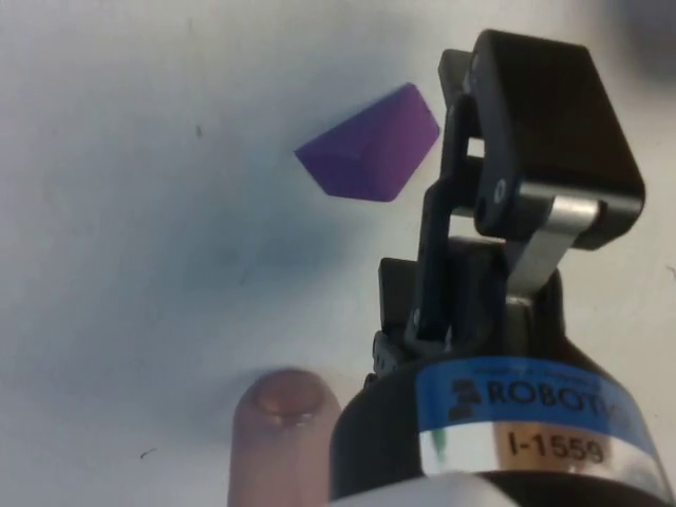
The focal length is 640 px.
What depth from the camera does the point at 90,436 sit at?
40.6 centimetres

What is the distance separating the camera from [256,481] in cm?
32.1

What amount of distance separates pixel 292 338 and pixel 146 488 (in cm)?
18.2

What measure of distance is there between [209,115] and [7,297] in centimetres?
14.7

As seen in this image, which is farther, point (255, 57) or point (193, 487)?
point (193, 487)

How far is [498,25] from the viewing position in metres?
0.25

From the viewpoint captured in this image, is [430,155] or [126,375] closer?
[430,155]

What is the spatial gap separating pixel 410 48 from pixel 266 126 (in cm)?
6.6

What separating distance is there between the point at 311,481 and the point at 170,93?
0.633 ft

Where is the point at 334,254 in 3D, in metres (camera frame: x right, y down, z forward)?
(-0.003, -0.005, 0.320)

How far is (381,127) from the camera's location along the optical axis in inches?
9.97

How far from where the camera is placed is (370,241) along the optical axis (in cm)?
31.6

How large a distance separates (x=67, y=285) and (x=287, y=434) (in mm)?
137

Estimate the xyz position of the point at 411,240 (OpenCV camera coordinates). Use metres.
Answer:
(0.035, -0.012, 0.318)

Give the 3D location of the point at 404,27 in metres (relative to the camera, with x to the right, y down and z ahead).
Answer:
(0.024, -0.090, 0.246)

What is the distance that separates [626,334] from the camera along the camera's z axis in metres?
0.38

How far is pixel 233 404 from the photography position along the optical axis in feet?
1.30

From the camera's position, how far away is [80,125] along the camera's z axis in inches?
10.33

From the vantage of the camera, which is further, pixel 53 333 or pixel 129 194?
pixel 53 333

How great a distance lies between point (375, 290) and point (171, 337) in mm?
114

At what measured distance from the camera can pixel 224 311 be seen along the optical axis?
0.34m

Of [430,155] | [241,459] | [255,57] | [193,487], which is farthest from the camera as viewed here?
[193,487]

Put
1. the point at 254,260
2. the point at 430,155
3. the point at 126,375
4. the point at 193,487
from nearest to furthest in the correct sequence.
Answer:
the point at 430,155
the point at 254,260
the point at 126,375
the point at 193,487
